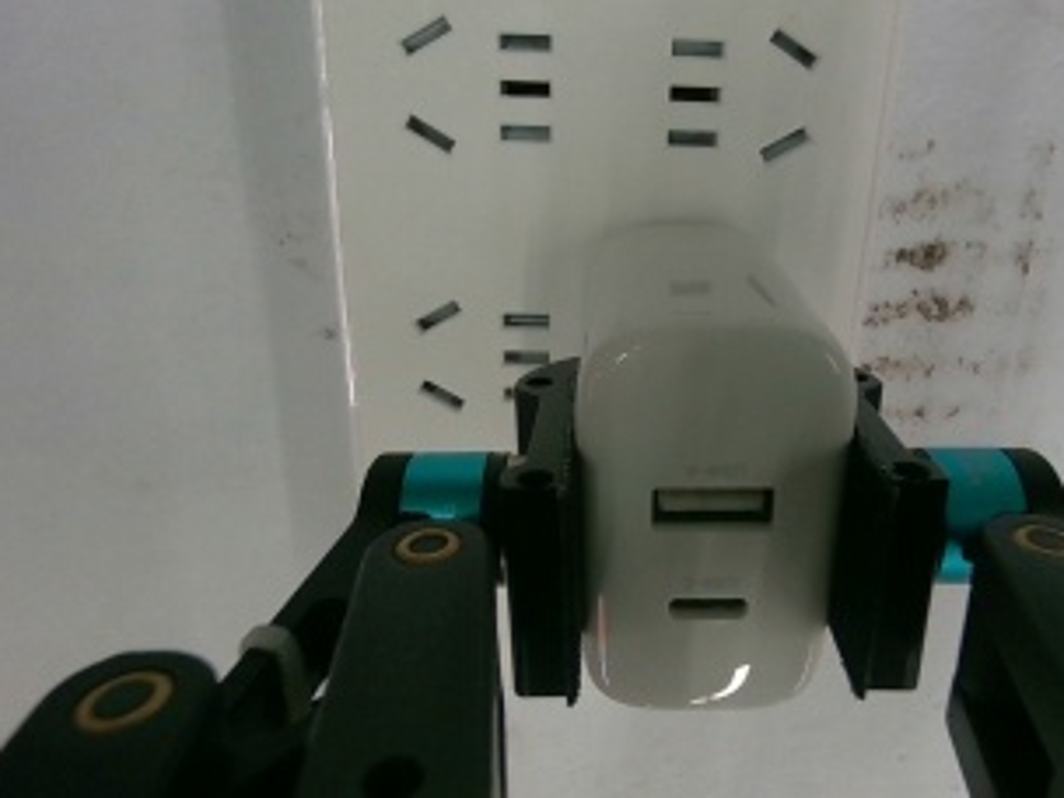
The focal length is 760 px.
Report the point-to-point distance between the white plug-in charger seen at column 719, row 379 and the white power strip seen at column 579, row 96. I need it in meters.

~0.056 m

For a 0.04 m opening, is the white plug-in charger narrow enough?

yes

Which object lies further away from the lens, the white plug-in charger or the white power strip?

the white power strip

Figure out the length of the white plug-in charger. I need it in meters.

~0.065 m

